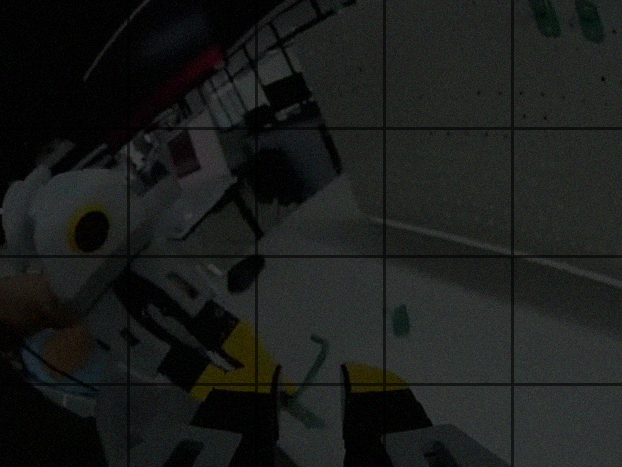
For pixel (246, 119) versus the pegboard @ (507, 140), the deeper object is pixel (246, 119).
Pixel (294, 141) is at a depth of 96.1 inches.
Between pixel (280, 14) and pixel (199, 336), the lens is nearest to pixel (199, 336).
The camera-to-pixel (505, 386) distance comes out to 7.3 inches.
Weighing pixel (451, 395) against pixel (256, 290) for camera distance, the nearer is pixel (451, 395).
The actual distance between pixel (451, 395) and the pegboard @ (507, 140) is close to 11.3 inches.
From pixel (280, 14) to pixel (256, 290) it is 183.3 inches.
